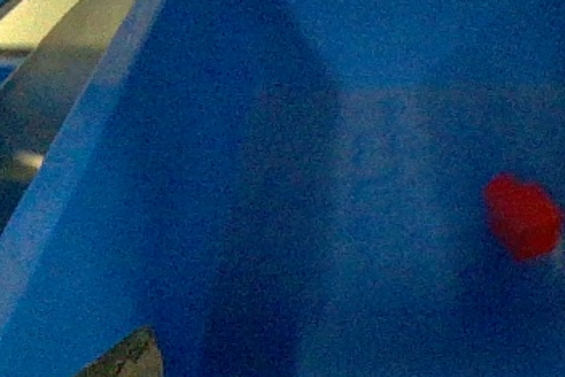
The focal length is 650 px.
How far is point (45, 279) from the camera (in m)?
0.216
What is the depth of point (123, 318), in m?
0.275
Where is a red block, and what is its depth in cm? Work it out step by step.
Pixel: (523, 216)
Endpoints: (490, 180), (553, 251)
Size in pixels = √((553 − 490)² + (251 − 180)²) = 95 px
Physical size ≈ 6.4 cm
Distance from the camera = focal length × physical size ÷ size in pixels = 650 × 6.4 ÷ 95 = 43.8 cm
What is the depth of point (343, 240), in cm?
45.7
